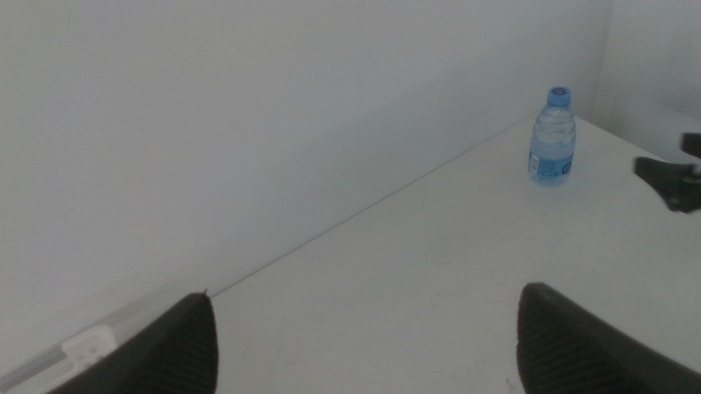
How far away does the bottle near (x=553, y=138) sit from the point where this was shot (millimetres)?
I'd estimate 747 millimetres.

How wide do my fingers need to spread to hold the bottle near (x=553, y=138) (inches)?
Close to 2.5 inches.

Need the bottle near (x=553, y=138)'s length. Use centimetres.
Roughly 15.9 centimetres.

